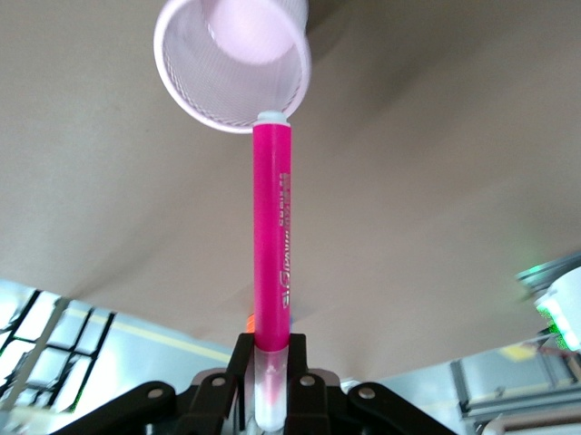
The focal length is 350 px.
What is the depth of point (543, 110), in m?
0.32
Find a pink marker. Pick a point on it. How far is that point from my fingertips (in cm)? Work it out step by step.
Where the fingertips would meet: at (271, 354), depth ≈ 16.4 cm
Pink marker: at (270, 131), depth ≈ 12.8 cm
Ahead = object depth − fingertip depth = 12.8 − 16.4 = -3.6 cm
Right of the fingertips ≈ 0.2 cm
Down from the fingertips ≈ -9.5 cm
Distance = √(ahead² + right² + down²) = √((-3.6)² + 0.2² + (-9.5)²) = 10.2 cm
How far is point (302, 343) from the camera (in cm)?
15.1
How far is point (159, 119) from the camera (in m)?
0.34
